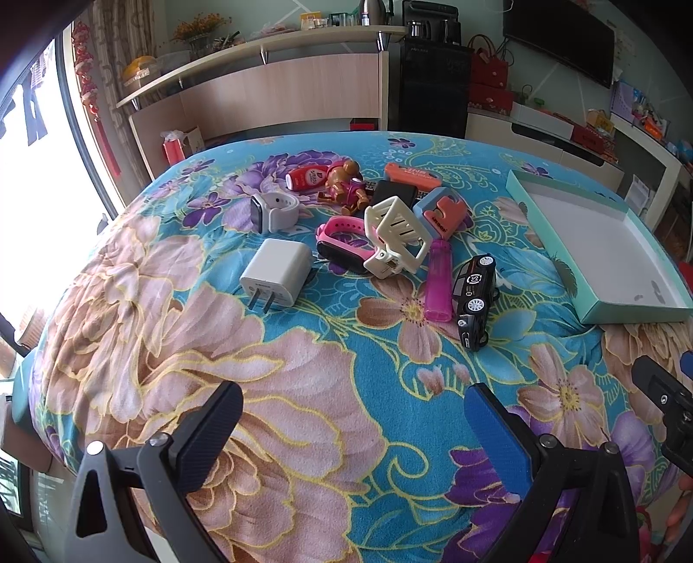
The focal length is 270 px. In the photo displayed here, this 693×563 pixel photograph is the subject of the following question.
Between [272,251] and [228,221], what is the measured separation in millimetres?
117

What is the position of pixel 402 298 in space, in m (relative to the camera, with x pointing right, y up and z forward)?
(0.037, 0.005, 0.189)

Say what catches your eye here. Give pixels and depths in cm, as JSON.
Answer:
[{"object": "white watch", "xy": [272, 212], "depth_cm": 21.9}, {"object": "white charger", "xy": [277, 272], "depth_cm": 17.6}, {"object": "black toy car", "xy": [473, 295], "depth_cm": 15.2}, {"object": "pink lighter", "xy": [438, 282], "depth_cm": 18.7}, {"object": "pink watch", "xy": [338, 245], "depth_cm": 19.6}]

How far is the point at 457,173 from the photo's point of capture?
315 millimetres

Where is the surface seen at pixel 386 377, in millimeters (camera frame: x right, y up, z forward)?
(21, -43, 152)

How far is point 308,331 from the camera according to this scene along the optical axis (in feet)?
0.564

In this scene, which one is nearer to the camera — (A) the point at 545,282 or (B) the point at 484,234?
(A) the point at 545,282

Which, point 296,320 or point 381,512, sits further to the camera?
point 296,320

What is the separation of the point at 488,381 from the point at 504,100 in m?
1.657

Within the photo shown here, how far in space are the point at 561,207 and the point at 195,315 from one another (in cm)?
45.7

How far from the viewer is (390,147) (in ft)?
1.181

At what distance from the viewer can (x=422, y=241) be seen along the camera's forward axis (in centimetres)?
20.1

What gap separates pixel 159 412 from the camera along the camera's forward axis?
0.137m

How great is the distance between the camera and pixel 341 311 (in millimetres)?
181

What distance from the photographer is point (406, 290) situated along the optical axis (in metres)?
0.194

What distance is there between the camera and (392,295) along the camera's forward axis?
191mm

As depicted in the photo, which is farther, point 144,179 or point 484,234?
point 144,179

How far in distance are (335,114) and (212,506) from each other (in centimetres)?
160.0
